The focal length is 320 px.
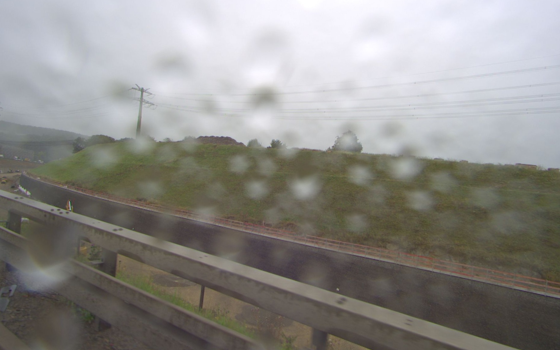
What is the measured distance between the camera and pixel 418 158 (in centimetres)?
6206

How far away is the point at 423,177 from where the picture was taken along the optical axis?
185 feet

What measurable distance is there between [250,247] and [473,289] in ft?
97.6

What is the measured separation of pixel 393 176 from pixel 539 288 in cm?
2861

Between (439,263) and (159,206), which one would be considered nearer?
(439,263)

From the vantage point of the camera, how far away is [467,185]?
5173cm

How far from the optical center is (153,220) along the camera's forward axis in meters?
65.1

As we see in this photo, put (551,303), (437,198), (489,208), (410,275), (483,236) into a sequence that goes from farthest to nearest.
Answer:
(437,198) > (489,208) > (483,236) > (410,275) > (551,303)

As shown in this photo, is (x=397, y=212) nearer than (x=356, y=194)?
Yes

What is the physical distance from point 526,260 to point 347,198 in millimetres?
24639

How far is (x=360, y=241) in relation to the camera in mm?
43364

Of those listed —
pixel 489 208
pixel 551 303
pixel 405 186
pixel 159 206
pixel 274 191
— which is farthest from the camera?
pixel 159 206

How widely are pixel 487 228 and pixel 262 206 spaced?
34.0m

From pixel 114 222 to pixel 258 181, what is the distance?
37168 millimetres

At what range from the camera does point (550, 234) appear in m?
37.6

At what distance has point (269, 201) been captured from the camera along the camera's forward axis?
5838cm

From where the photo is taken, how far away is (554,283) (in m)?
32.2

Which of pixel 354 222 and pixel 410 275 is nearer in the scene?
pixel 410 275

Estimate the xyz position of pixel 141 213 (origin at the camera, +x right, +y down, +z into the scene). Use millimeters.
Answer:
(-30757, 8117, 68569)

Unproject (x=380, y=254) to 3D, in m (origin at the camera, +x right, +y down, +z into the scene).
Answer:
(12.24, 9.32, 38.46)

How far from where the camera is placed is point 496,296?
3205 centimetres

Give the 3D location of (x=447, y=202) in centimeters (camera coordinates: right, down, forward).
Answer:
(2406, 391, 4619)

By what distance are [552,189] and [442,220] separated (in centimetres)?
1811
